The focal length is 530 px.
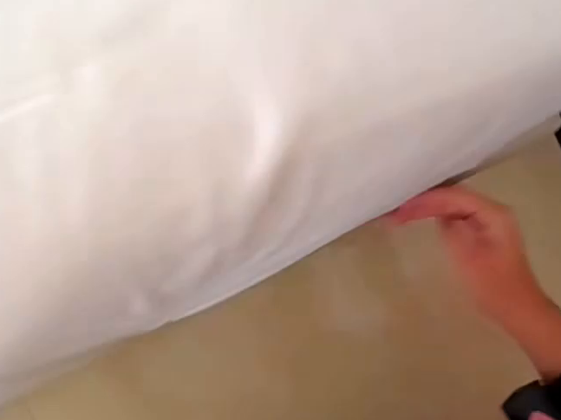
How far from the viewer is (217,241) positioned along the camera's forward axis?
15.8cm

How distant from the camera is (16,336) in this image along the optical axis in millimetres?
144

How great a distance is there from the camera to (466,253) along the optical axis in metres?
0.382

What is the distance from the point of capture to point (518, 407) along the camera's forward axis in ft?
1.137

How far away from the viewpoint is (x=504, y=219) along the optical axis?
0.377m
